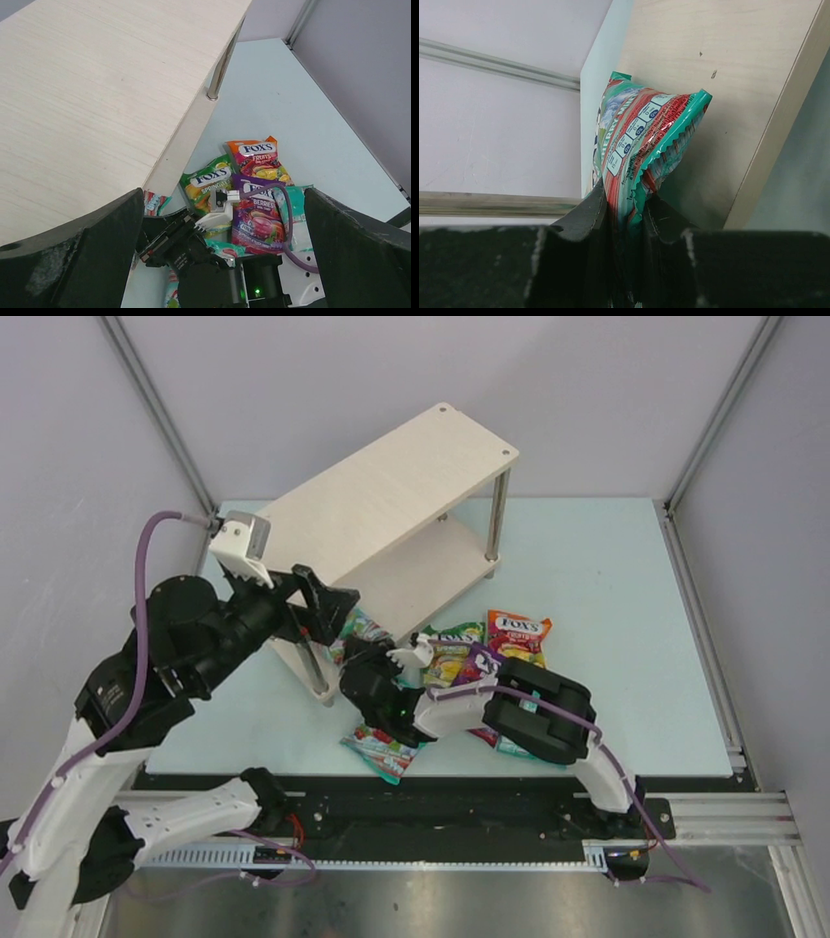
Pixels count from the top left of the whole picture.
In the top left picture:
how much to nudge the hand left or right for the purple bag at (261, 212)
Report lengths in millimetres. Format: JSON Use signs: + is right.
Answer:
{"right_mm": 75}
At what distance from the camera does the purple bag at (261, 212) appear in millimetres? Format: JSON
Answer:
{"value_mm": 575}
